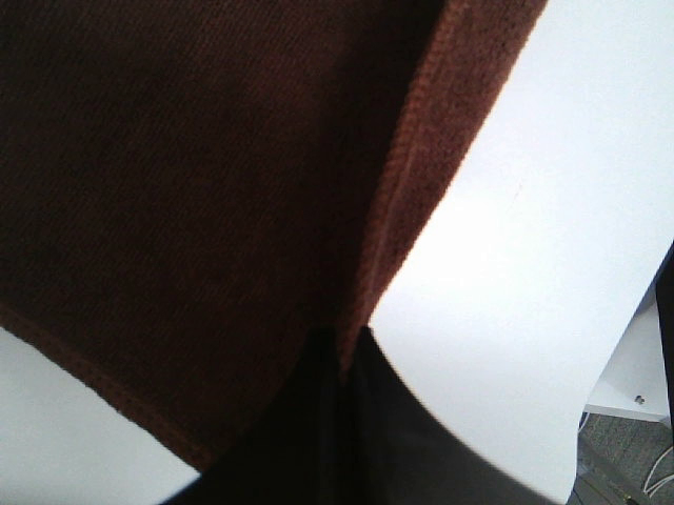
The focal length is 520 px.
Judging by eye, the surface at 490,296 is 189mm from the camera.
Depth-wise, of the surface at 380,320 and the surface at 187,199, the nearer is the surface at 187,199.
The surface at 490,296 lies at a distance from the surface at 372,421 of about 121mm.
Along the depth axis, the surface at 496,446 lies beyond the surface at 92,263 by 95mm.
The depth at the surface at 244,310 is 129mm.
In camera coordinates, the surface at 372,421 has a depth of 79mm.
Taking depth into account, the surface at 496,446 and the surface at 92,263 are 178mm apart.
